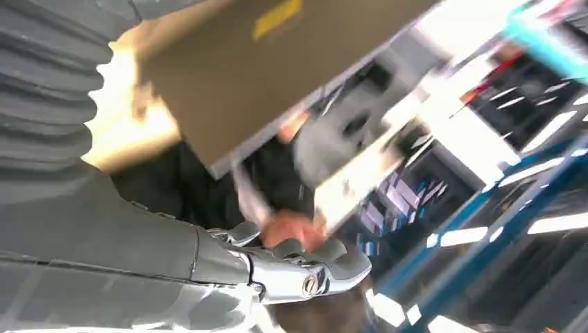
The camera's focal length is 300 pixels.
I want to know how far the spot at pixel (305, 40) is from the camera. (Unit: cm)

Around 35.5 cm.

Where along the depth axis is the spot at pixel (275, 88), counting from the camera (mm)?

Around 323 mm.

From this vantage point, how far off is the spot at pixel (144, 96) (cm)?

Around 48.9 cm.

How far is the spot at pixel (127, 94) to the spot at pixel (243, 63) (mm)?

Around 229 mm.

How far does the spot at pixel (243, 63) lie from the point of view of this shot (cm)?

Around 36.3 cm.

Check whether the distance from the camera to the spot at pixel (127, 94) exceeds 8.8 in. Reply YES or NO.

YES.

